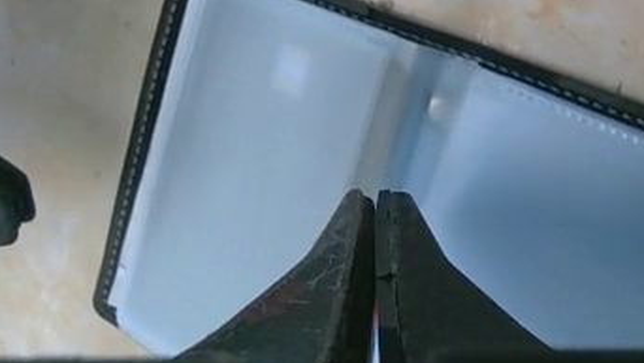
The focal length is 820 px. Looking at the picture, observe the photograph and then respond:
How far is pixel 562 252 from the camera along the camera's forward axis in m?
0.154

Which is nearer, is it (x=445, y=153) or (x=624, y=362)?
(x=624, y=362)

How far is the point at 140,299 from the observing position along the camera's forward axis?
0.219 m

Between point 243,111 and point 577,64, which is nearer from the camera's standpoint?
point 577,64

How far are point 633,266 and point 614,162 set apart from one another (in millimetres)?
19

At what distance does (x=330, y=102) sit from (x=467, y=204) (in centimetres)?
3.9

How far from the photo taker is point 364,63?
0.574ft

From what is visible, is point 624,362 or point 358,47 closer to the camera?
point 624,362

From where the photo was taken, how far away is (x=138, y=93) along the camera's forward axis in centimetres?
22.3

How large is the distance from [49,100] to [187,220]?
0.218 ft

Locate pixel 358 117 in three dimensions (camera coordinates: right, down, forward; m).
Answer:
(0.008, -0.014, 0.177)

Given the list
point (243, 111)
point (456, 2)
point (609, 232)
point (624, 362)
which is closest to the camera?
point (624, 362)

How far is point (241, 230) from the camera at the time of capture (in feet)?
0.651

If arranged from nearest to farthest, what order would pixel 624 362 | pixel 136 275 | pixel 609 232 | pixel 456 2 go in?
pixel 624 362
pixel 609 232
pixel 456 2
pixel 136 275

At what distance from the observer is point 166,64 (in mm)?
207

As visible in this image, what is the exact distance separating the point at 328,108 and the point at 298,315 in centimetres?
9.5

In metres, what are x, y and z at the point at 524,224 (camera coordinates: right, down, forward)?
(0.040, 0.008, 0.158)

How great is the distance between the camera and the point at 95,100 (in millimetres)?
232

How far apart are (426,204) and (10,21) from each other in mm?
148

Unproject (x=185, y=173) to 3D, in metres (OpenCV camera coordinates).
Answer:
(-0.033, -0.002, 0.206)

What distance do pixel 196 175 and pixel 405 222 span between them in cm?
9.2

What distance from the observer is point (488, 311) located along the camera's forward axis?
0.090m

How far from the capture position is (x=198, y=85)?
0.660 ft
